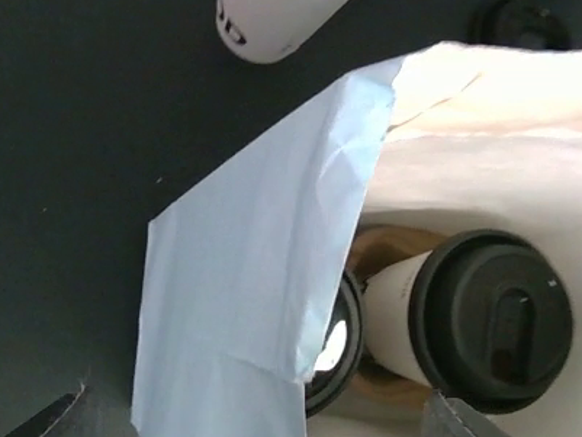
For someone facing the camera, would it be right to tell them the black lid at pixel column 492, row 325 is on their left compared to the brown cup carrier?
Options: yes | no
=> yes
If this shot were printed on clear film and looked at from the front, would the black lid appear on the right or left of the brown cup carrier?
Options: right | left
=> right
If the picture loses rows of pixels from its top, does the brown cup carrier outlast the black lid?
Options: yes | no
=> no
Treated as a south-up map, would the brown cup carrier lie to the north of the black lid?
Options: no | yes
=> no
